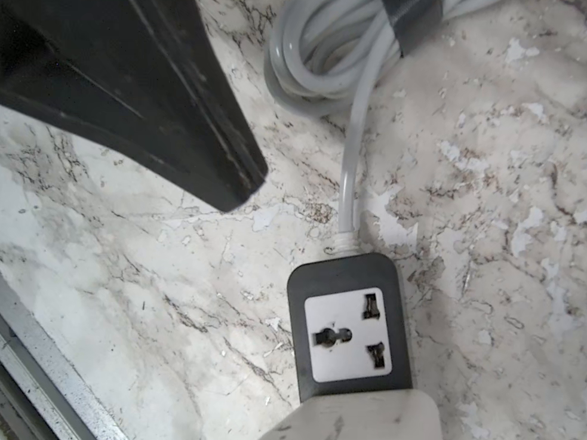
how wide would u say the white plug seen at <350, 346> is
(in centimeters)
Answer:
3.5
